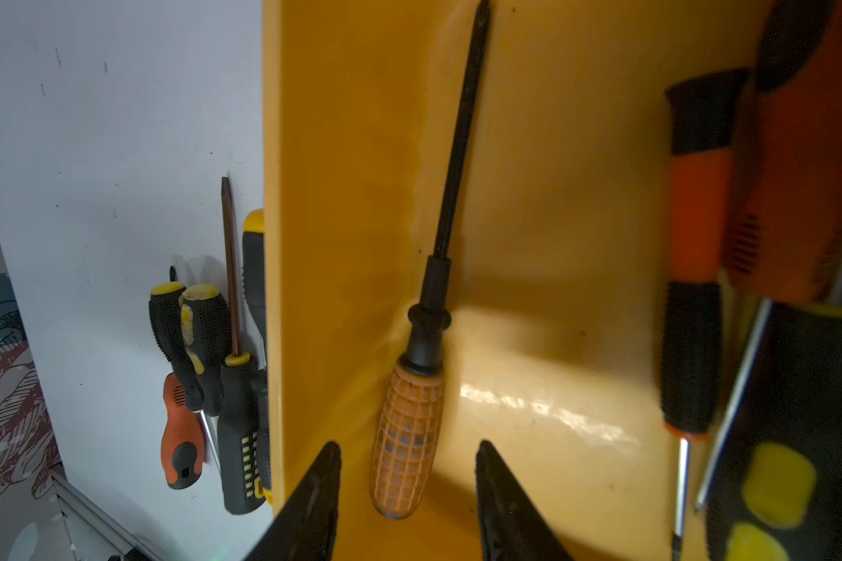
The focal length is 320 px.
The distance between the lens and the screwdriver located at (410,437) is 119 mm.
